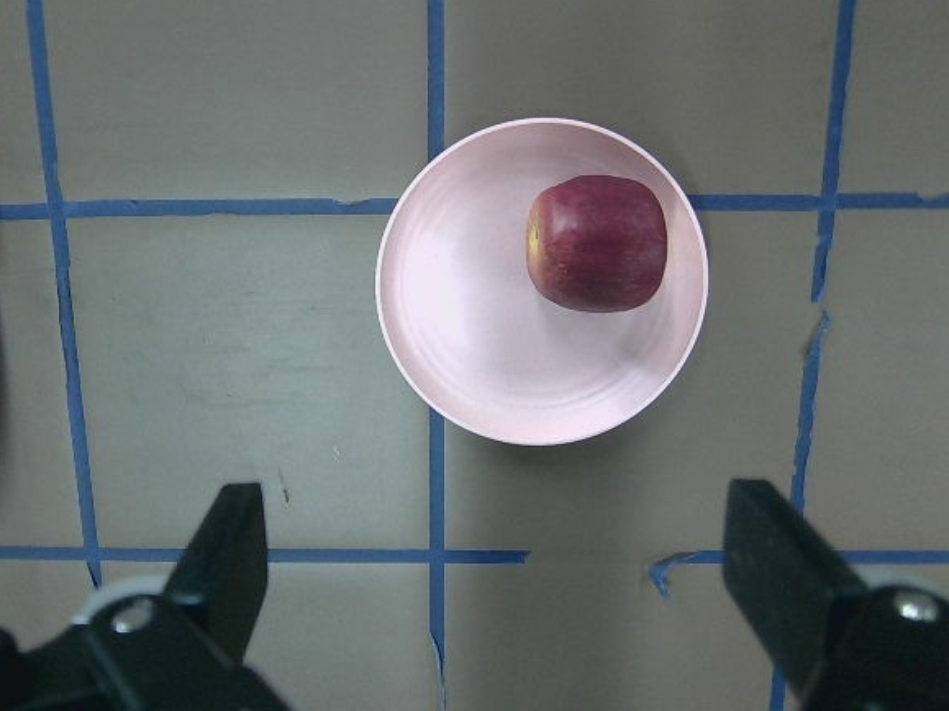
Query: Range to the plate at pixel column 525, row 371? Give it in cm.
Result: About 48.5 cm.
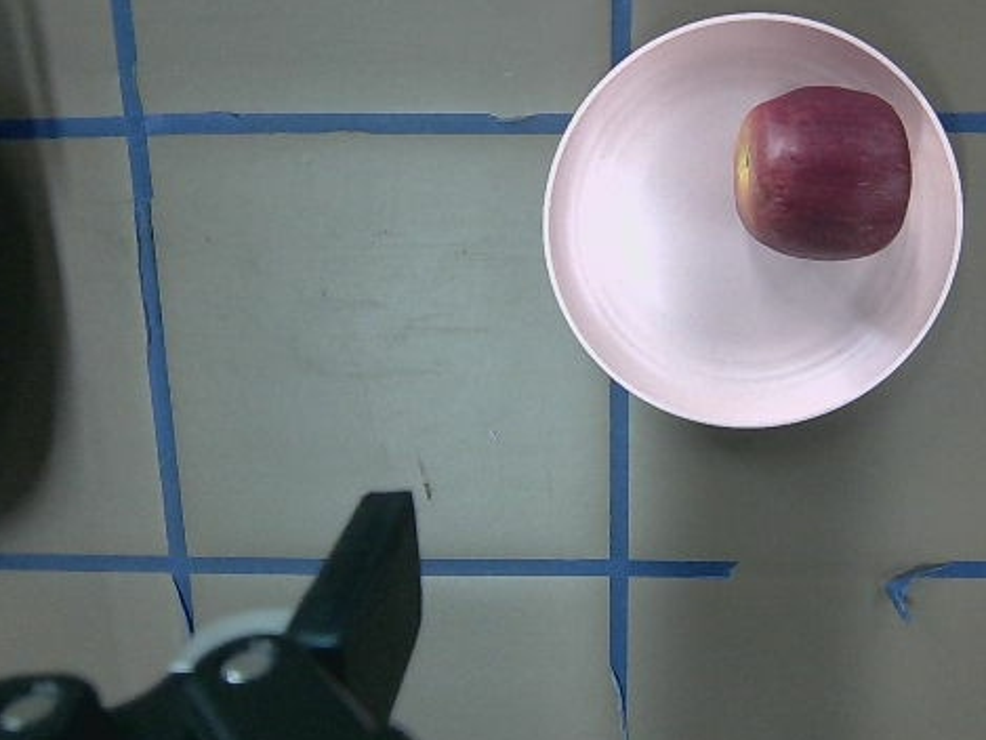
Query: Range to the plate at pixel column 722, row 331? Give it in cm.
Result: About 49.2 cm.
